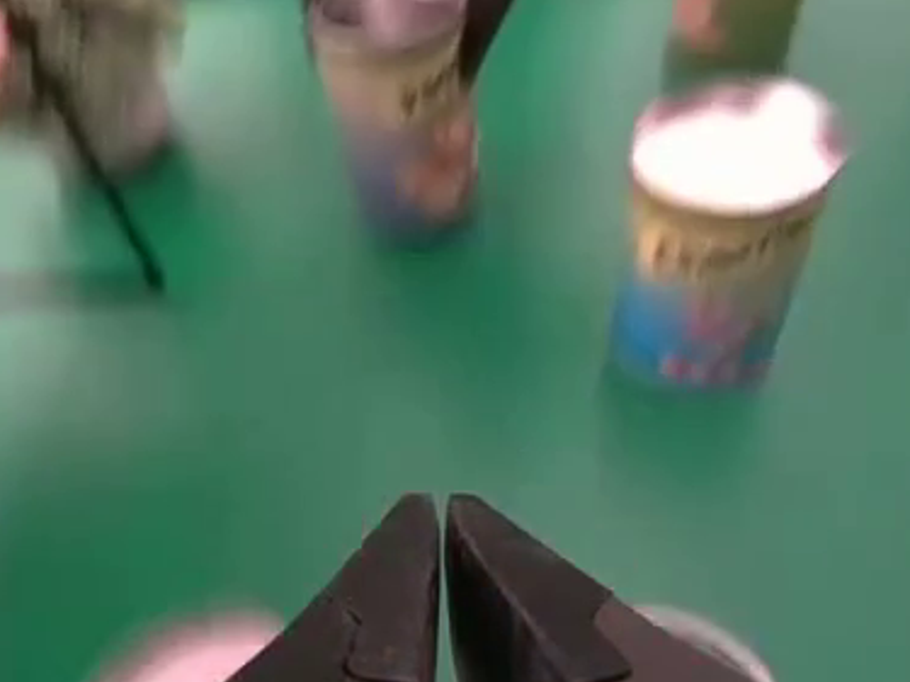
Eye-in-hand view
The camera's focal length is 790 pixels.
Tell me the distance from the viewpoint to the can at pixel (736,141).
A: 264mm B: 132mm
Answer: A: 264mm
Tell me if the can at pixel (736,141) would slide into a 34mm opening without touching the sides.
A: Yes B: No
Answer: B: No
Work out how long the can at pixel (736,141) is.
A: 114mm B: 81mm
Answer: A: 114mm
